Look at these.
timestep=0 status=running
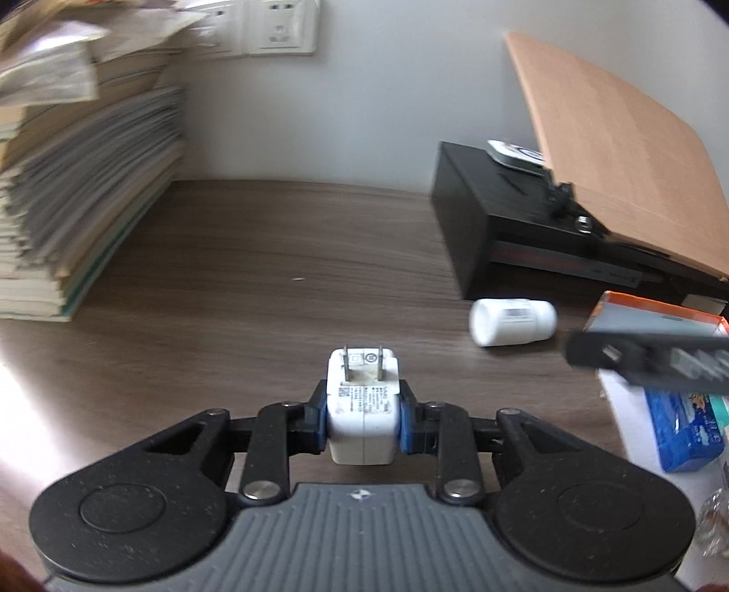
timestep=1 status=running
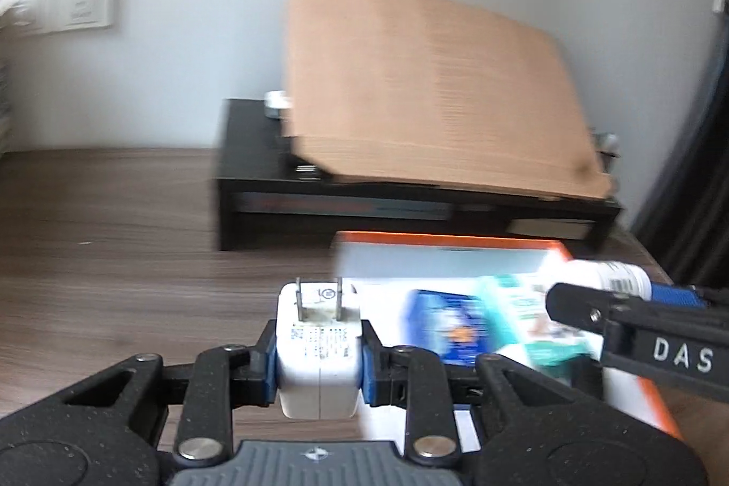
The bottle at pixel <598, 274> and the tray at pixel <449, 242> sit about 196 mm from each other.
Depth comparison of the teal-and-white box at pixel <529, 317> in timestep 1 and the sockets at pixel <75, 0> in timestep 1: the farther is the sockets.
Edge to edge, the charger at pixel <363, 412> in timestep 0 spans 26 mm.
